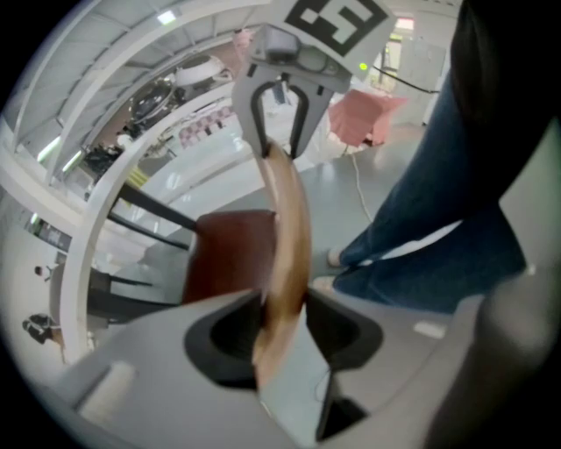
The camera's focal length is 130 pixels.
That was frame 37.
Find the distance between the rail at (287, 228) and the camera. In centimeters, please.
The rail at (287, 228) is at a depth of 11 cm.
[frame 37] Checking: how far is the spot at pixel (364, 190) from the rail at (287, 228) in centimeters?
The segment joining the spot at pixel (364, 190) and the rail at (287, 228) has a length of 109 cm.
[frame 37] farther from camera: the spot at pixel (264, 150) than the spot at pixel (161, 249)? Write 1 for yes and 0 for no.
0
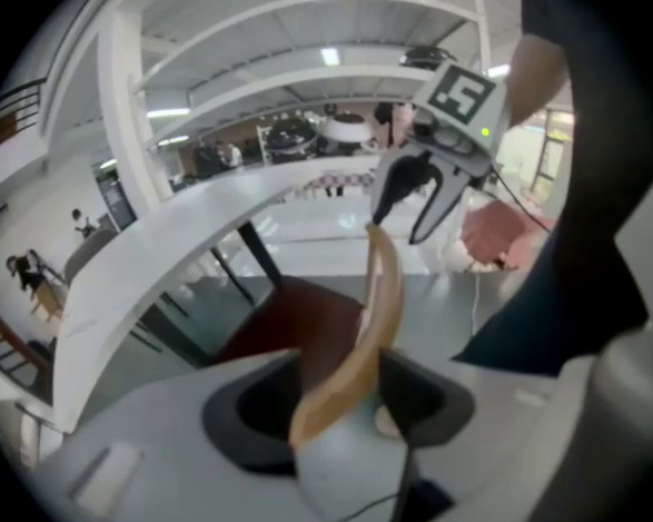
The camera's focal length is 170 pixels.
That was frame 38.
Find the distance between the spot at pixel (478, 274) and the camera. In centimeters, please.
The depth of the spot at pixel (478, 274) is 98 cm.
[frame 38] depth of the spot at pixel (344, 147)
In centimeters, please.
The camera's distance to the spot at pixel (344, 147) comes out to 75 cm.
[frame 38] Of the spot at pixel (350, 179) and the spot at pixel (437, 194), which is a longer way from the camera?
Between the spot at pixel (437, 194) and the spot at pixel (350, 179), the one that lies farther from the camera is the spot at pixel (350, 179).
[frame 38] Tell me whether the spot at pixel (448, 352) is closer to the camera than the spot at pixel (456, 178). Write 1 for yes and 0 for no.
0
